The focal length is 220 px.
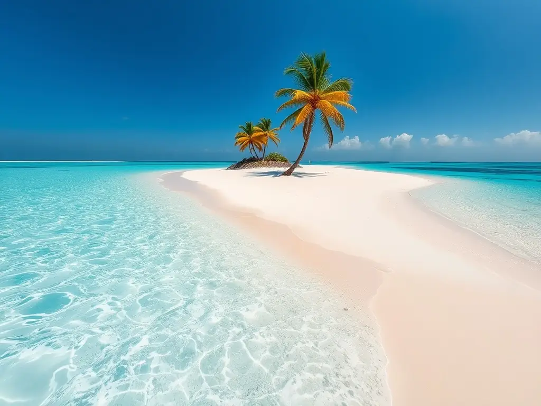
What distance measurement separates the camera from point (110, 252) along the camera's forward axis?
184 inches

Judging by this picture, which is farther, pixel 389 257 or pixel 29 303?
pixel 389 257

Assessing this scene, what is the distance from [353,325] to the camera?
2.67 m

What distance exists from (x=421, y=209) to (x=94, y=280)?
31.6ft

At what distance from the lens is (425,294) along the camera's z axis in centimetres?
317

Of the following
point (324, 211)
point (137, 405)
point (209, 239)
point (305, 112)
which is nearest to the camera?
point (137, 405)

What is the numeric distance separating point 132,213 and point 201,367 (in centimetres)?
712

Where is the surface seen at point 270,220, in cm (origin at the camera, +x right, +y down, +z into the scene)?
(1, 53, 655)

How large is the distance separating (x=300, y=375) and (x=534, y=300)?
3510mm

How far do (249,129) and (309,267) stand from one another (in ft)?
106

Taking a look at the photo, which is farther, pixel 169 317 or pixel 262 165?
pixel 262 165

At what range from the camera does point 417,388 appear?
6.40ft

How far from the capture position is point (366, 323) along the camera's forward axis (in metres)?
2.68

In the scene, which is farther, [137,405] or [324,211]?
[324,211]

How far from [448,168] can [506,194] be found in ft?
159

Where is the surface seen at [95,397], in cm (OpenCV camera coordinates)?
(-155, 173, 193)

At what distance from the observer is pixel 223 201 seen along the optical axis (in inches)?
373

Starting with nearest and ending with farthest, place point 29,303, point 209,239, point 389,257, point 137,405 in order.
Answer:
point 137,405 → point 29,303 → point 389,257 → point 209,239

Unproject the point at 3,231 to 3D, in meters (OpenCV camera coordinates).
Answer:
(-7.03, 0.75, 5.73)

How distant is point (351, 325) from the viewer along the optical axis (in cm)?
266

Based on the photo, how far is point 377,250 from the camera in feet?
14.8

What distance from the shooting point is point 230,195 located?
1069cm

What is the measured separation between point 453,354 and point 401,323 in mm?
517
